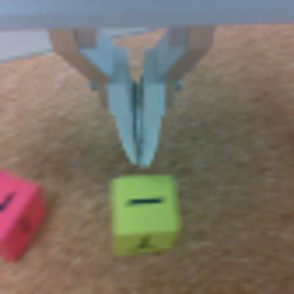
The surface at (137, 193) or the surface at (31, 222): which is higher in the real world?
surface at (137, 193)
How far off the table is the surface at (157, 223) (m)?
0.035
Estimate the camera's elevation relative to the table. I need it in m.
0.224
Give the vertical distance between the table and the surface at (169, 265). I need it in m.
0.000
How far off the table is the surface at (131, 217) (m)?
0.035
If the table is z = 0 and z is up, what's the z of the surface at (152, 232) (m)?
0.034
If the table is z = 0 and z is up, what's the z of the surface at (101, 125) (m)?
0.000
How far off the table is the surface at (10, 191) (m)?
0.038
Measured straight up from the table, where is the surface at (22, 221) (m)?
0.029
